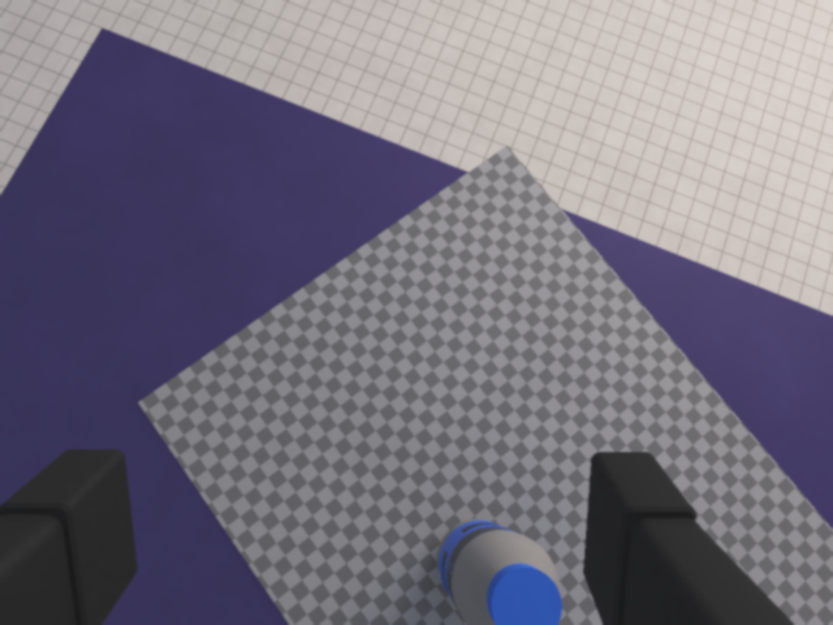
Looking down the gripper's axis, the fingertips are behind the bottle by 154 mm.
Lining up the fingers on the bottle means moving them 44 mm to the right and 121 mm down.
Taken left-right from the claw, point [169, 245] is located 161 mm to the left.
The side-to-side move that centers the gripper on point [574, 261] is 118 mm to the right.
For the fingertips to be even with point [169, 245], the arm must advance 350 mm.
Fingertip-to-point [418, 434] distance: 326 mm.
